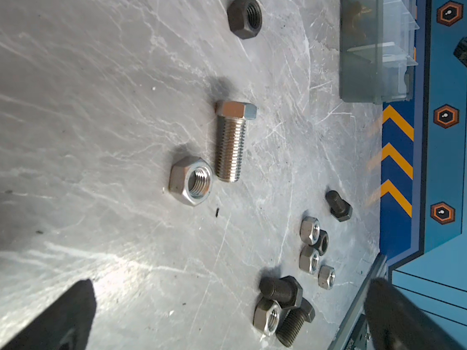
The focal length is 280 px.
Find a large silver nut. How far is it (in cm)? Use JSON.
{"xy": [189, 176], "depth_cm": 16.5}
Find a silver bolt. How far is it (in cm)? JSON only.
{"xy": [234, 113], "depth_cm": 17.7}
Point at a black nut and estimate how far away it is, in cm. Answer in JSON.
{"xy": [243, 9], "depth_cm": 18.9}
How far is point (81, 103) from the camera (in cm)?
12.3
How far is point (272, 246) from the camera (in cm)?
25.8
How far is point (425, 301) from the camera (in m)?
0.65
